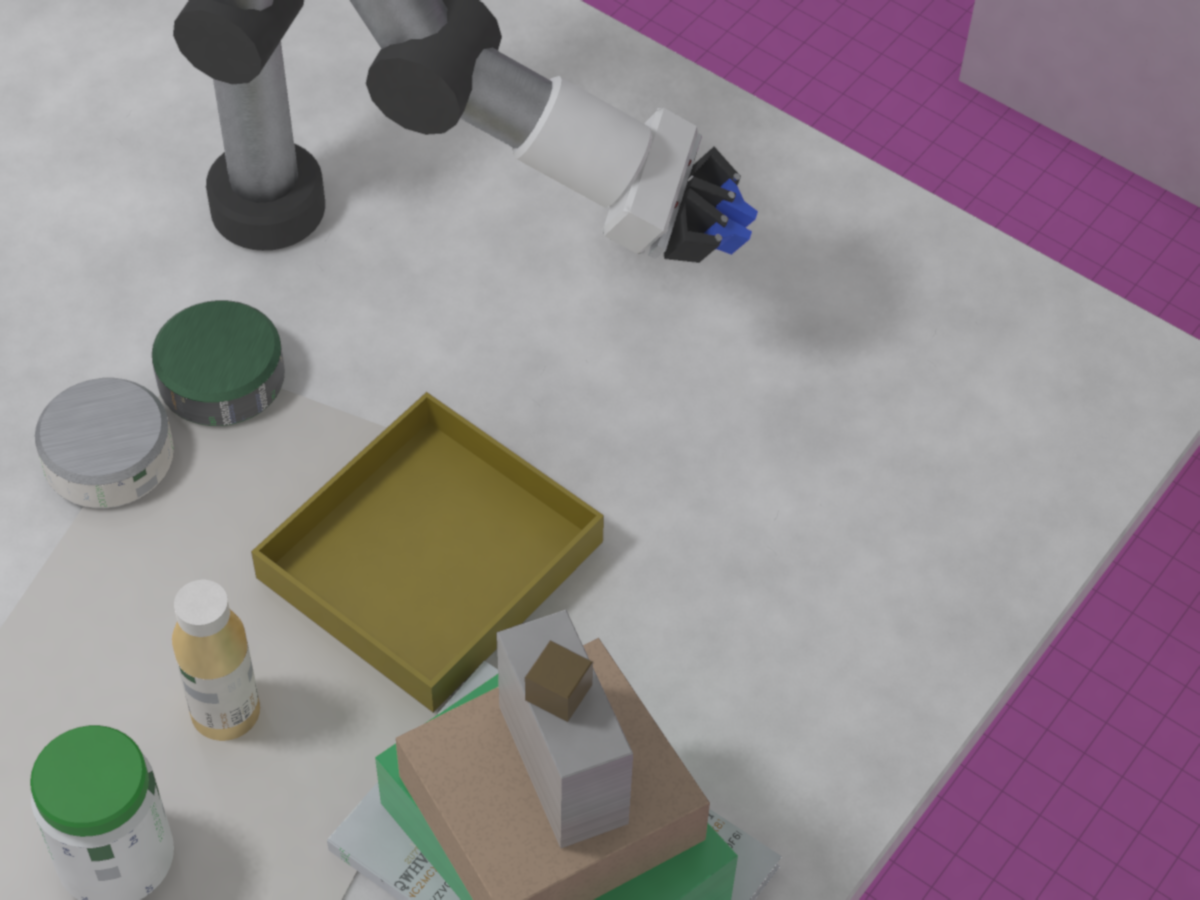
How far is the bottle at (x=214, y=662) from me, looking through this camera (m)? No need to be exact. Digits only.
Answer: 1.3
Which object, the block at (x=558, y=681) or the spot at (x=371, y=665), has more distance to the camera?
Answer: spot at (x=371, y=665)
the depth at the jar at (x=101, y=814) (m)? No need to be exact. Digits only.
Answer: 1.3
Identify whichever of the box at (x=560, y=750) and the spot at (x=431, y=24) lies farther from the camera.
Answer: spot at (x=431, y=24)
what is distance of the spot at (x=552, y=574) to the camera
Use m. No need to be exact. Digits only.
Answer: 1.5
